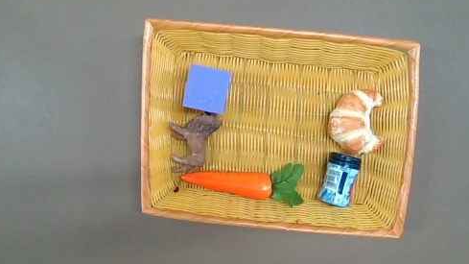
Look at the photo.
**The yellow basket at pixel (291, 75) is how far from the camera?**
58.6 cm.

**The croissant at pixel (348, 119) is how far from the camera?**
55.0 cm.

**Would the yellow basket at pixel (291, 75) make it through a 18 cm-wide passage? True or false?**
False.

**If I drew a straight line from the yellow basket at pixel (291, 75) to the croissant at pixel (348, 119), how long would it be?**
11.5 cm.

